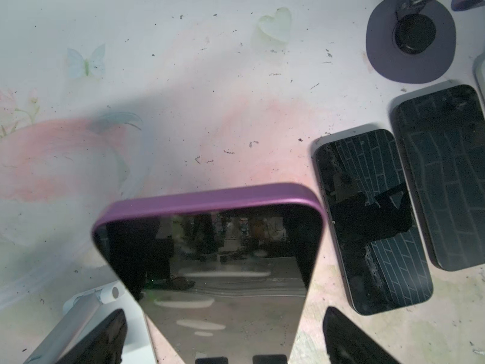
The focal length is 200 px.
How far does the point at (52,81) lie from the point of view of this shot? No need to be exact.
About 8in.

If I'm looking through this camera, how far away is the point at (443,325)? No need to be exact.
Maybe 7in.

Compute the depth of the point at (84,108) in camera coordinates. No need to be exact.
Looks like 7in.

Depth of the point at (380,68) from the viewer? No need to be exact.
Its depth is about 8in.

